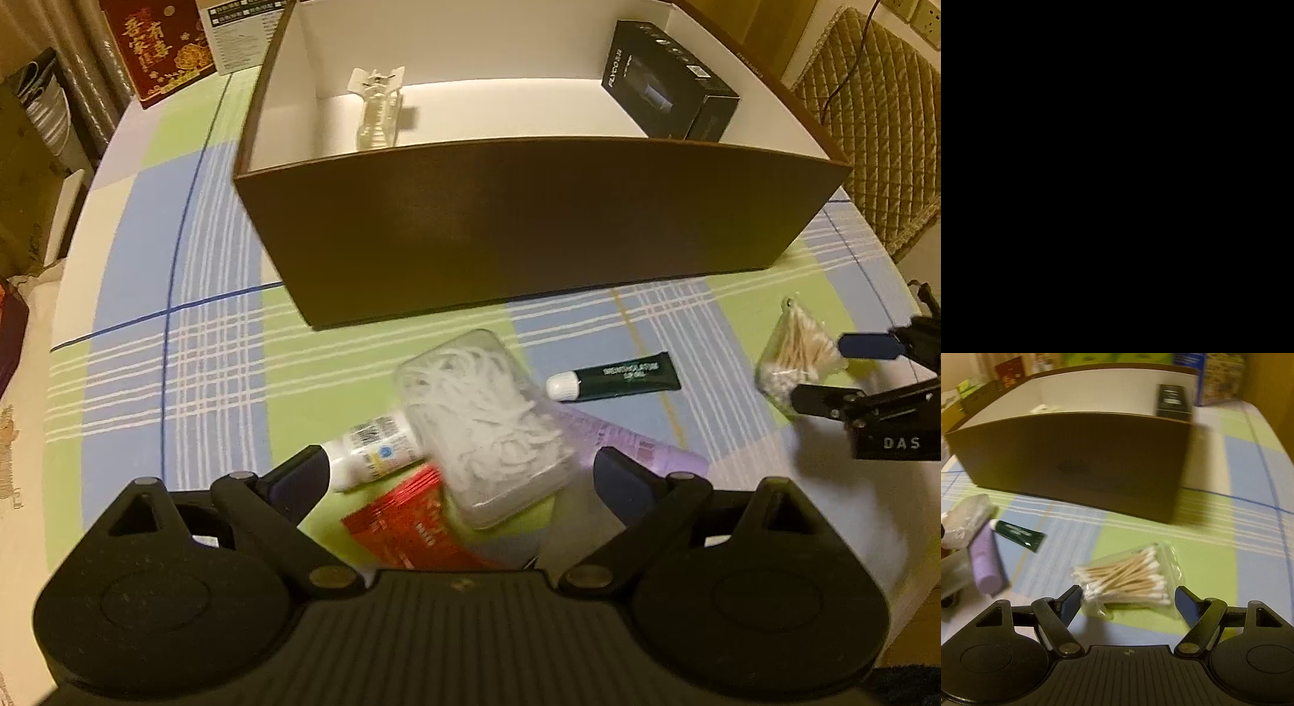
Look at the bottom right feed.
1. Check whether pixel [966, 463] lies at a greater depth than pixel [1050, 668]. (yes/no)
Yes
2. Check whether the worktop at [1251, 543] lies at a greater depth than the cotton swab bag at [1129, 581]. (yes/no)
Yes
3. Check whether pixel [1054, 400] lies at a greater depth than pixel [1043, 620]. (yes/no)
Yes
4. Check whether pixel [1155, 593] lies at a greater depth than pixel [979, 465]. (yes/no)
No
